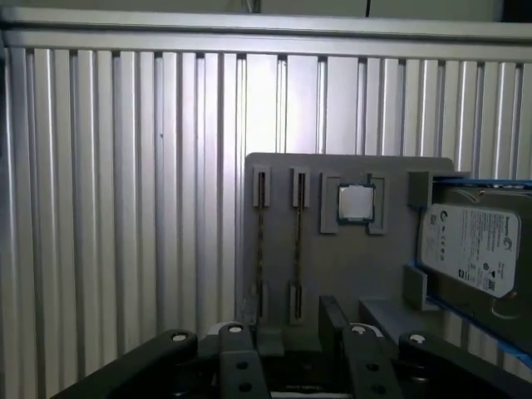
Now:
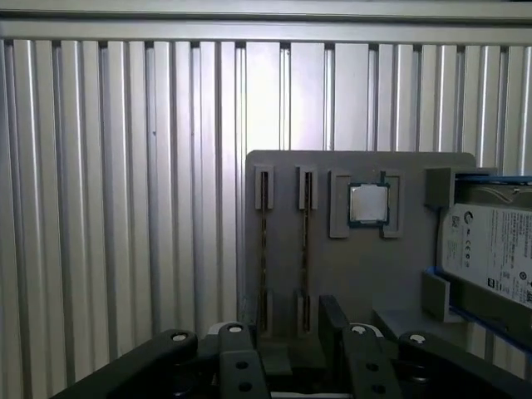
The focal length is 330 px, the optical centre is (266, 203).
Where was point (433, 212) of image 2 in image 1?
[415, 211]
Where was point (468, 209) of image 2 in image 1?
[443, 208]
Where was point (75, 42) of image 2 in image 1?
[90, 52]
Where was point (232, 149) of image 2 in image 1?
[232, 151]
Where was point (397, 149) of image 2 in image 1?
[383, 153]
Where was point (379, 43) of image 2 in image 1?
[367, 57]
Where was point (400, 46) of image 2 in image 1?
[386, 60]
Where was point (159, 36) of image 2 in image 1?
[167, 47]
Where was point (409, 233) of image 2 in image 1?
[393, 230]
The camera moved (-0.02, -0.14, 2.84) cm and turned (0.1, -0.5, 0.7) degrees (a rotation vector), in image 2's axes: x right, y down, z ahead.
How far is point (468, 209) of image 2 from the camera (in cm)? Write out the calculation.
Same point in image 1: (443, 208)
Lens distortion: small
Corrected for the turn = (443, 208) rotated by (-0.1, 0.5, -0.7) degrees = (447, 206)
Disparity in x = 447 - 468 = -21 px
Pixels from centre = 447 - 266 = 181 px
Depth = (focal length * move right - pixels from centre * move ahead) / disparity = (330 * (-0.02) - 181 * 2.84) / (-21) = (-6.6 - 514.04) / (-21) = -520.64 / (-21) = 24.8 cm
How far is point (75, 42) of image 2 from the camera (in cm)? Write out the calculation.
Same point in image 1: (90, 52)
Lens distortion: small
Corrected for the turn = (90, 52) rotated by (-0.1, 0.5, -0.7) degrees = (92, 56)
Disparity in x = 92 - 75 = 17 px
Pixels from centre = 92 - 266 = -174 px
Depth = (focal length * move right - pixels from centre * move ahead) / disparity = (330 * (-0.02) - (-174) * 2.84) / 17 = (-6.6 - (-494.16)) / 17 = 487.56 / 17 = 28.7 cm
